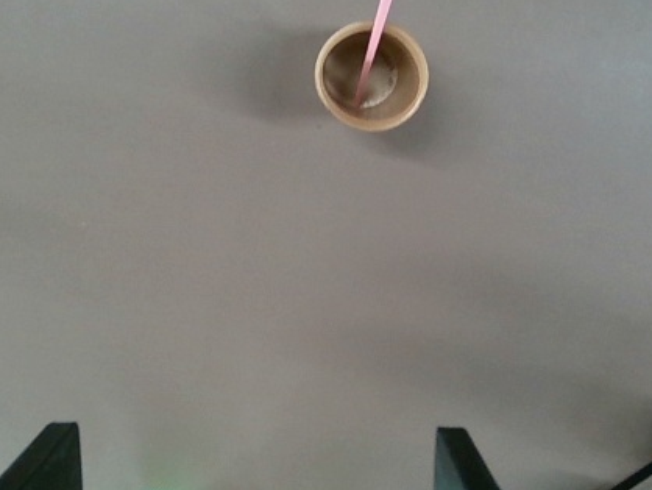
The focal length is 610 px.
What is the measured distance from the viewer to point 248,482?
27.49 inches

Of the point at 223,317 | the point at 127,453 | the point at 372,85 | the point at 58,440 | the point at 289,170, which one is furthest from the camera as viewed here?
the point at 127,453

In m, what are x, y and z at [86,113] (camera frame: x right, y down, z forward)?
(-0.232, -0.128, 0.570)

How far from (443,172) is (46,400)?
49.7 centimetres

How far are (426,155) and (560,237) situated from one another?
16.1cm

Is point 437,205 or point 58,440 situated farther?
point 437,205

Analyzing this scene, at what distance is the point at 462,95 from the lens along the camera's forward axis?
0.568 meters

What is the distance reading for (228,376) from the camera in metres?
0.657

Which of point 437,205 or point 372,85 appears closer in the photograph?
point 372,85

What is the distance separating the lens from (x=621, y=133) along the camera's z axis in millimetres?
580

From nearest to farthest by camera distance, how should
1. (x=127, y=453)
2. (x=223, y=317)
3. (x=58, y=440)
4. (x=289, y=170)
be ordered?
(x=58, y=440) → (x=289, y=170) → (x=223, y=317) → (x=127, y=453)

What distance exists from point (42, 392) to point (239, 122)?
375 millimetres

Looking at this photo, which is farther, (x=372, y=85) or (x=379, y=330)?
(x=379, y=330)

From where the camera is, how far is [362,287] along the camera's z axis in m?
0.626

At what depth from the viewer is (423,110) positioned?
1.875ft

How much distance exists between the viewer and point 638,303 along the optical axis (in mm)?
632

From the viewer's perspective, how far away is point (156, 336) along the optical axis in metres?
0.642

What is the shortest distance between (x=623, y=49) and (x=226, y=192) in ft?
1.297

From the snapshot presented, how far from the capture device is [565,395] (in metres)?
0.664

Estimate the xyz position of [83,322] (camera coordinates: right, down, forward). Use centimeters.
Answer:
(-25.9, 8.2, 63.7)

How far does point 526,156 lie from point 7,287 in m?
0.547

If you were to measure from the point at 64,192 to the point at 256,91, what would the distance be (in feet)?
0.720

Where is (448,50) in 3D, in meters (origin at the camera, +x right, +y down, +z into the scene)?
(0.113, -0.180, 0.555)
